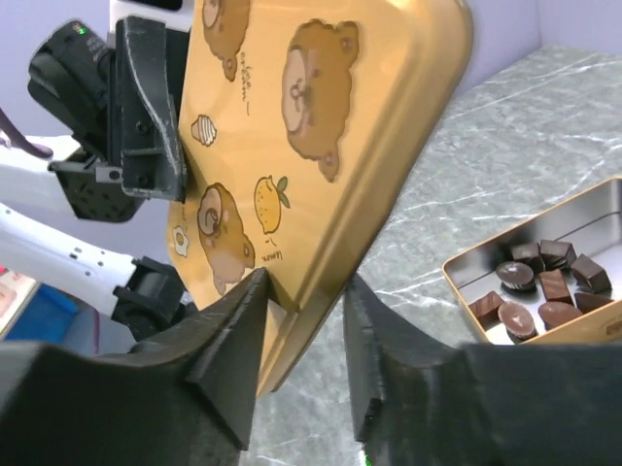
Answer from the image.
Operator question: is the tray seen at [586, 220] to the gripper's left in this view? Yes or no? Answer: No
